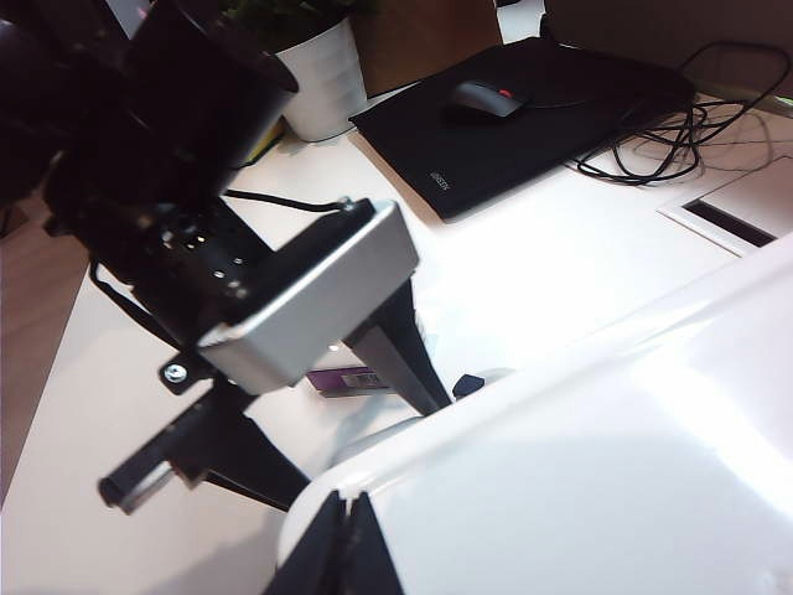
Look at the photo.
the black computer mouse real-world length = 9.4 centimeters
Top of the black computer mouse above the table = 5.2 centimeters
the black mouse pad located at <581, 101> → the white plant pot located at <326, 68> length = 36.6 centimeters
